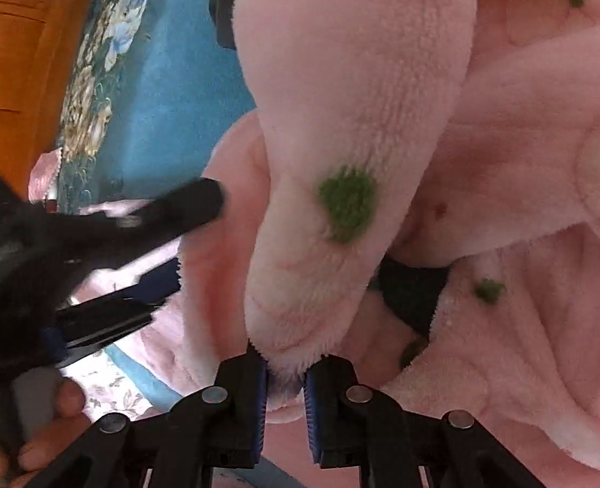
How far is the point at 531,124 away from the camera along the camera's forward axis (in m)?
0.094

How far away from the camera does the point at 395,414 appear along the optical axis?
7.5 centimetres

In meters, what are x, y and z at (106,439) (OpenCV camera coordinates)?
(-0.046, 0.049, 0.061)

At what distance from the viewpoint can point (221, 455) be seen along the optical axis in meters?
0.068

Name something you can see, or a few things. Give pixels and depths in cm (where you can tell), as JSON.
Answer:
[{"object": "pink garment", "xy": [380, 104], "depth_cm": 7.5}, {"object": "bed cover", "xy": [104, 66]}]

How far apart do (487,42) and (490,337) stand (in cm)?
12.4

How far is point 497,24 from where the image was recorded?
0.097 metres

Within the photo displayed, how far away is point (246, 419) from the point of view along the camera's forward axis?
0.078 meters

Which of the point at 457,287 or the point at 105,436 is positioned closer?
the point at 105,436

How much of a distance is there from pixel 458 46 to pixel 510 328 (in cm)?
11.6

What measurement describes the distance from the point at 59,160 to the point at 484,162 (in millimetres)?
776

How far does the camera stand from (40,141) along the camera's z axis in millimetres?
655

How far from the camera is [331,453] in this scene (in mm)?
70

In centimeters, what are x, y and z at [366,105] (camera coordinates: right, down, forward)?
(1.7, -3.4, 7.6)

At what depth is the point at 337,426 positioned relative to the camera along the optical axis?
7.8 cm

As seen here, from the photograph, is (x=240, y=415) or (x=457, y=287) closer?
(x=240, y=415)

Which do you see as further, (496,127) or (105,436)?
(496,127)

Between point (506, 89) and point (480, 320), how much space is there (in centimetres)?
9.5
